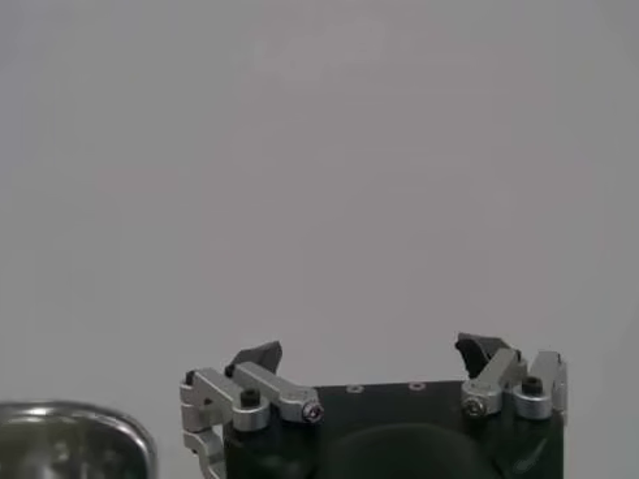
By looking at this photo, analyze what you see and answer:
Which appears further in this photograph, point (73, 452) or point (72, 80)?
point (72, 80)

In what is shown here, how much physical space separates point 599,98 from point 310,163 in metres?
0.26

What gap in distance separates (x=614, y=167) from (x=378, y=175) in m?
0.20

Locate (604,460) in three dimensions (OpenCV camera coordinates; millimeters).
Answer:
(264, 204, 372)

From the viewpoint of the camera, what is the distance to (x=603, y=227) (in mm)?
354

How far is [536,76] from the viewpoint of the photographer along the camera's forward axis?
0.36 m

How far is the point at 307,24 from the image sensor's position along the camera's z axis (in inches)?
15.42

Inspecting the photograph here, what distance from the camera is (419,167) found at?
391 millimetres

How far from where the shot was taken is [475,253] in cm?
39.3

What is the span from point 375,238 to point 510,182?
133 mm

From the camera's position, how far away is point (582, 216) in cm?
36.0

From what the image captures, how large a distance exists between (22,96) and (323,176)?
29.7cm

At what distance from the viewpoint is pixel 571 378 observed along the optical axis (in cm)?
37.7

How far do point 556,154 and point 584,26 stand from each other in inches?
4.24

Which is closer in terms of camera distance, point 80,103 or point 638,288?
point 638,288

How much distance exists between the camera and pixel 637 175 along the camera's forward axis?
1.120 ft

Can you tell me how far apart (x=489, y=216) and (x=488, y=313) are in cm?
9.1

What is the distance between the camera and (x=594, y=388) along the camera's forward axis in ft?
1.21

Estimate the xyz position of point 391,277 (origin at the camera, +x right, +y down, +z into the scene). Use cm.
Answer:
(6.9, 3.7, 40.4)

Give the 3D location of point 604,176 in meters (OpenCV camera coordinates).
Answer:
(0.244, -0.054, 0.350)
